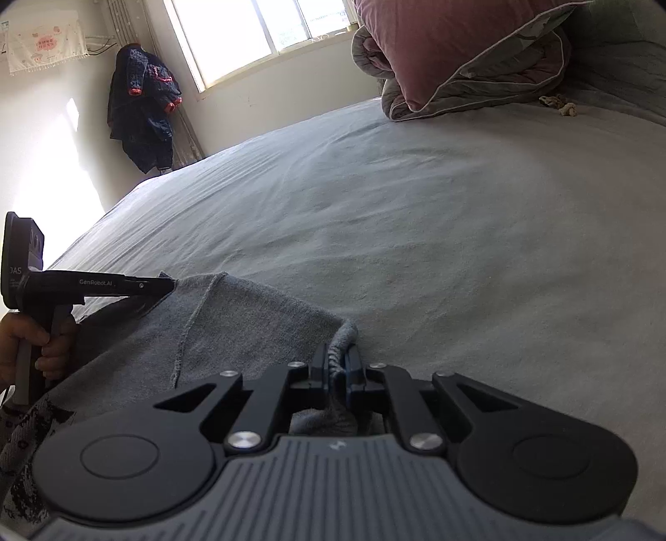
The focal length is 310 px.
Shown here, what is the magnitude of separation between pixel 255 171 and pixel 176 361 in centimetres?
50.9

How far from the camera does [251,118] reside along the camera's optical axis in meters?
2.116

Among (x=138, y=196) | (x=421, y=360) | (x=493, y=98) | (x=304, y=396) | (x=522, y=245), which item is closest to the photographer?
(x=304, y=396)

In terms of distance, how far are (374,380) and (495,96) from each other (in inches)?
26.01

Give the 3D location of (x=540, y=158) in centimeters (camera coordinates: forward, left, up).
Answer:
(24.8, -20.8, 12.0)

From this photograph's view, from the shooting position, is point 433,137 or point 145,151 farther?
point 145,151

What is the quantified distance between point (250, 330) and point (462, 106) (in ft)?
1.975

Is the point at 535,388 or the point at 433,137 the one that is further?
the point at 433,137

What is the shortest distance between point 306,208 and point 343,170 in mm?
103

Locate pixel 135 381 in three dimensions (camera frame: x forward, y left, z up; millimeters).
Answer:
(185, 148, -78)

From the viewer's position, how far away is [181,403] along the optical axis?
7.2cm

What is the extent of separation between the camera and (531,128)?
333 mm

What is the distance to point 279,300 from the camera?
0.179 meters

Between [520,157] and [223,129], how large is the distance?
8.051 feet

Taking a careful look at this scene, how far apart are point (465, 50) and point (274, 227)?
1.287 feet

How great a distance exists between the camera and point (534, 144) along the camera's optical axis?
280 millimetres

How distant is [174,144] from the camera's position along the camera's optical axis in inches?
83.19

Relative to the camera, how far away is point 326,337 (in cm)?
15.6

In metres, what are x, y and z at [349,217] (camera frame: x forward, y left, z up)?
(0.280, -0.012, 0.054)

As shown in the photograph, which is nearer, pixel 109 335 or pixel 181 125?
pixel 109 335

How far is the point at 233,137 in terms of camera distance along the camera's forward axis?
7.286 feet

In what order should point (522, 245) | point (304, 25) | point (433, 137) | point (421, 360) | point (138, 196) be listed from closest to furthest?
point (421, 360) < point (522, 245) < point (433, 137) < point (138, 196) < point (304, 25)

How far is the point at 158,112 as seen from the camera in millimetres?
1808
